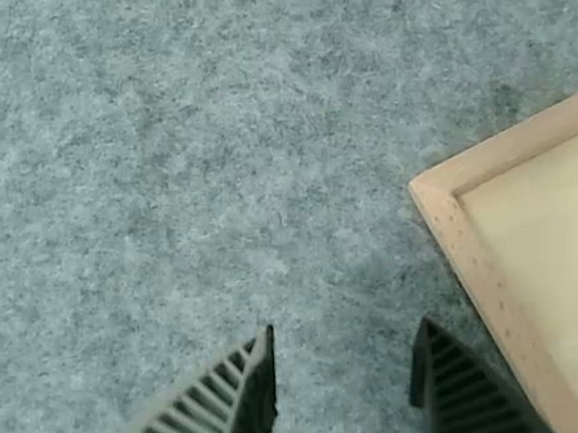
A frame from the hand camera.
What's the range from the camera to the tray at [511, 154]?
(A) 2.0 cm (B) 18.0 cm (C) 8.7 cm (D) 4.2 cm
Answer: (B)
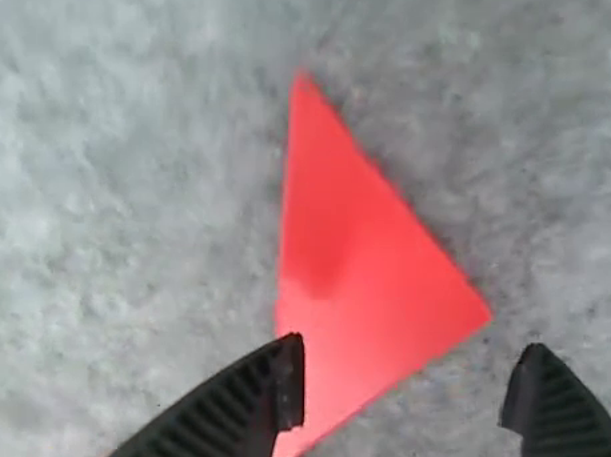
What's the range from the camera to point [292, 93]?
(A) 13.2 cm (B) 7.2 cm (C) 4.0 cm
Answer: (A)
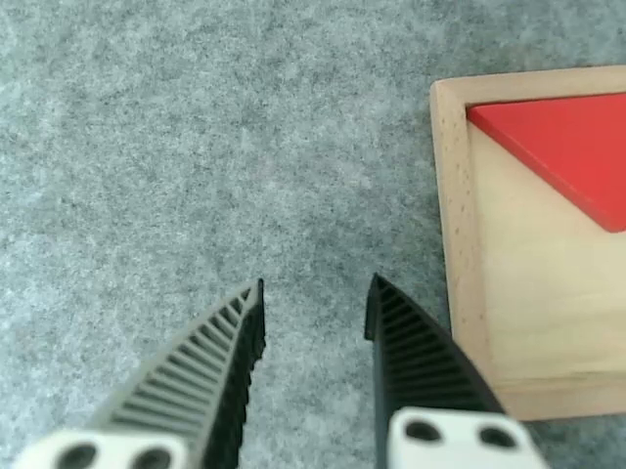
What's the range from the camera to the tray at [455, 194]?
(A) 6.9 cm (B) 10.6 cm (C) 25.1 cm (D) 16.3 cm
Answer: (D)
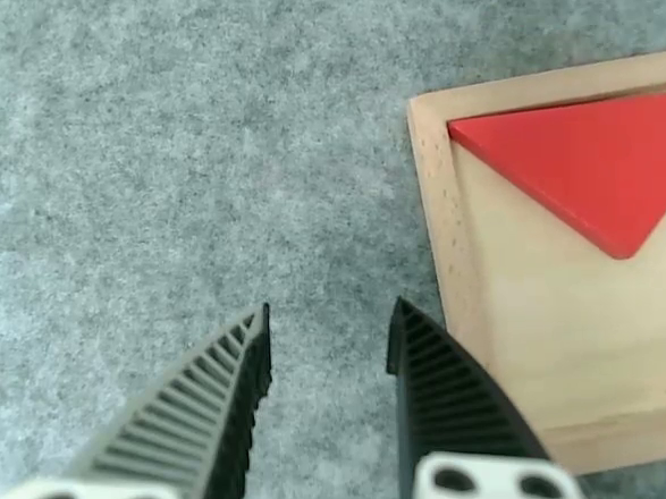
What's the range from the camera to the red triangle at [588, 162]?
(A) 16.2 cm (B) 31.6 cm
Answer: (A)
